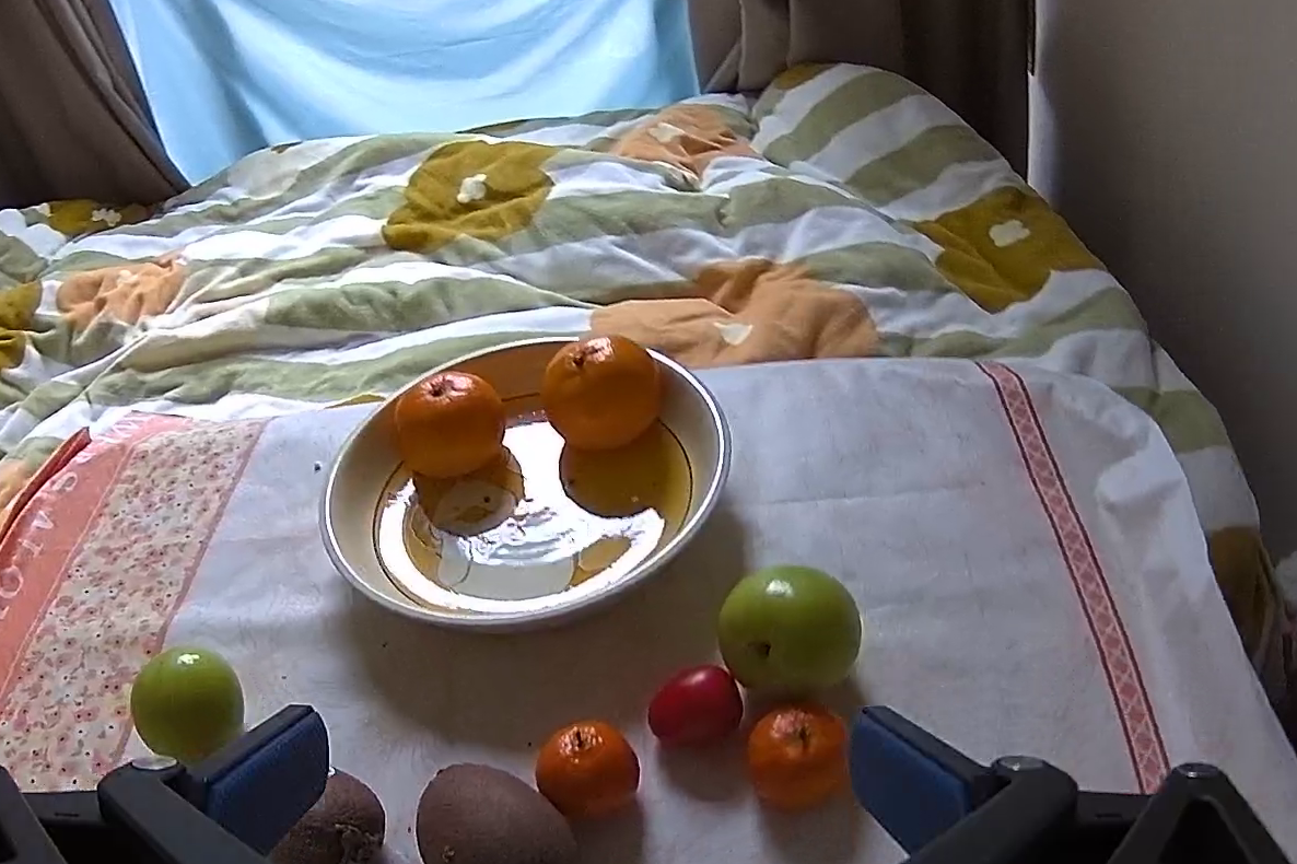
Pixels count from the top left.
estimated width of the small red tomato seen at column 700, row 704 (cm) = 3.7
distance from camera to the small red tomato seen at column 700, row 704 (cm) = 29.5
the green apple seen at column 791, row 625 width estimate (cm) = 5.4
